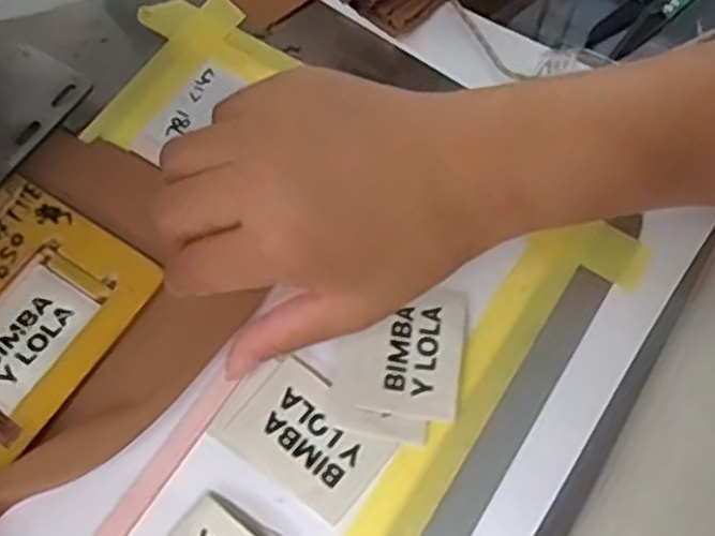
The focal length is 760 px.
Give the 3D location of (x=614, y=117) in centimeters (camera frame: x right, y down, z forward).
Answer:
(9.1, -5.3, 26.9)

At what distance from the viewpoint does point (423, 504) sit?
29.5cm

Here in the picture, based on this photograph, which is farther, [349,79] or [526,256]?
[526,256]

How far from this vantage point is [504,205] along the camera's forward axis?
0.268 m

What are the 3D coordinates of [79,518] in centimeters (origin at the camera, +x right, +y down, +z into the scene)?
(-10.8, 9.7, 29.7)

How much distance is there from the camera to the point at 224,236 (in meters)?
0.264

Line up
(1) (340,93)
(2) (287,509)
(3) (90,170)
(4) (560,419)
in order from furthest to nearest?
(3) (90,170) > (4) (560,419) > (2) (287,509) > (1) (340,93)

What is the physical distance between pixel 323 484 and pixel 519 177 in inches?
5.43

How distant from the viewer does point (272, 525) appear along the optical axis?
0.292 m

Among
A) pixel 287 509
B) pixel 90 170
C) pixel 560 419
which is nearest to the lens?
pixel 287 509

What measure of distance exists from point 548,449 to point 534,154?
5.16 inches

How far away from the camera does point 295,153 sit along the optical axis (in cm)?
25.7

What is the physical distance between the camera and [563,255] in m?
0.331

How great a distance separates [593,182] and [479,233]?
4.5 centimetres

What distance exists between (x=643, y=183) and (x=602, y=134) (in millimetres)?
25

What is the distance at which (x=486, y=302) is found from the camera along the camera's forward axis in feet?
1.067

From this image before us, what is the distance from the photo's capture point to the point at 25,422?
1.013 ft

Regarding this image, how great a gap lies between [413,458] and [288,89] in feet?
0.488

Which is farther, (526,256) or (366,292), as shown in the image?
(526,256)

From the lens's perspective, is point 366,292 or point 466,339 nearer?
point 366,292

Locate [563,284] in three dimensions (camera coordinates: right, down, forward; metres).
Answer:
(0.088, 0.007, 0.328)

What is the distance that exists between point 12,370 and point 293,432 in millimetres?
123

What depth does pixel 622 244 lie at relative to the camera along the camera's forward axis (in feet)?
1.091
